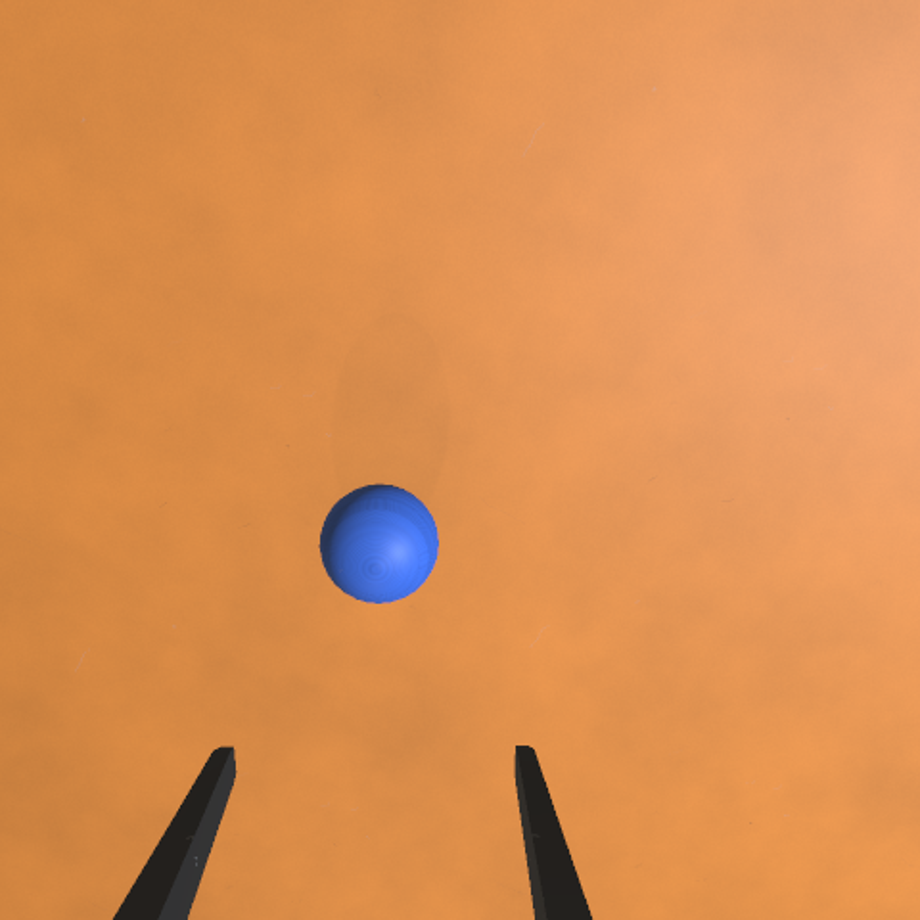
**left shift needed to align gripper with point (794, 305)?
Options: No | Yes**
No

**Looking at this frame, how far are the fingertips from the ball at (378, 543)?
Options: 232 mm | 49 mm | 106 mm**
106 mm

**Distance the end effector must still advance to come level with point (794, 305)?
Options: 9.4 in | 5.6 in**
5.6 in

